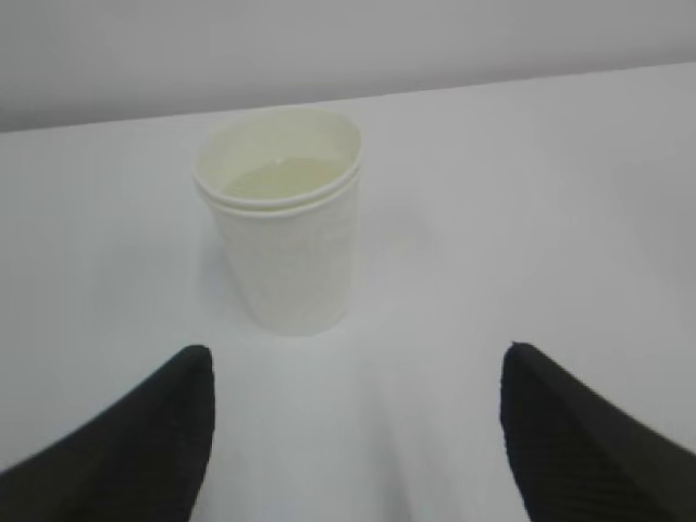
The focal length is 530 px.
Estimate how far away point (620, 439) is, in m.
0.08
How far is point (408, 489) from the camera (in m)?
0.20
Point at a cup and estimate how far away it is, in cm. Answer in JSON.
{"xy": [276, 176], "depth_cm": 24.7}
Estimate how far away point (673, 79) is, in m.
0.46
